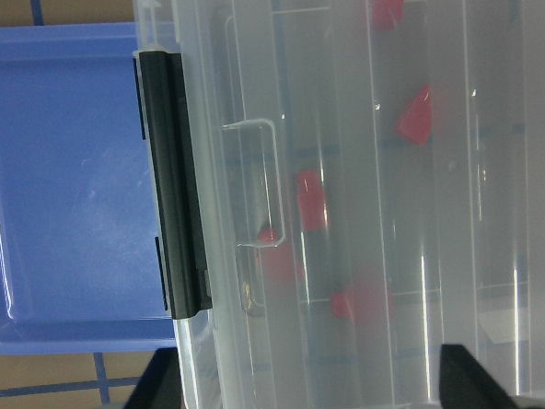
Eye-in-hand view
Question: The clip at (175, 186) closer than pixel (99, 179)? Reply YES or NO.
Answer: YES.

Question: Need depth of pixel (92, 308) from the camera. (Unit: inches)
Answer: ~18.4 in.

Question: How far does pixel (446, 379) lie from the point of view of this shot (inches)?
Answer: ~5.5 in.

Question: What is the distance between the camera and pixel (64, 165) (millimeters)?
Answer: ~445 mm.

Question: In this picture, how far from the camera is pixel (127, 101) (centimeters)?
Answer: ~43.5 cm.

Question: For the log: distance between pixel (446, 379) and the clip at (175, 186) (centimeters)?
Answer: ~19.1 cm.

